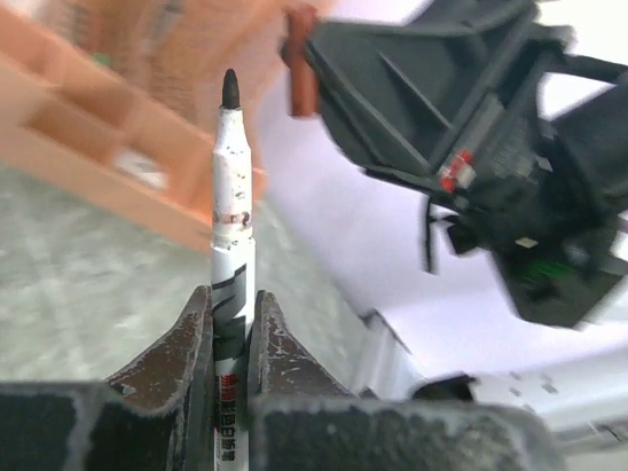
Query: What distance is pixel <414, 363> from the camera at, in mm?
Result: Approximately 835 mm.
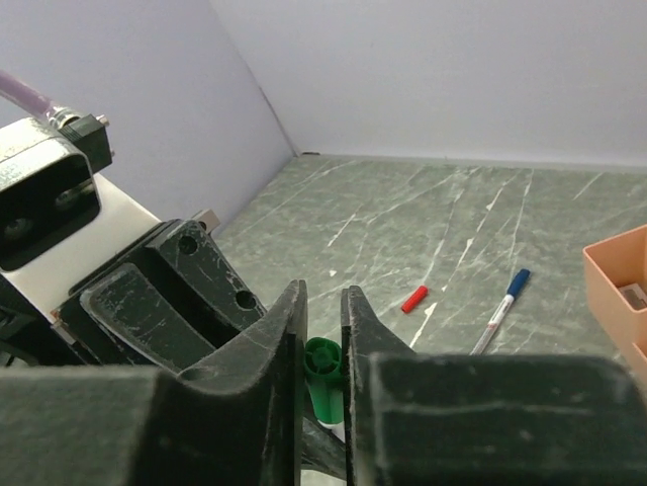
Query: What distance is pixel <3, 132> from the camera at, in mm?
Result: Approximately 153 mm.
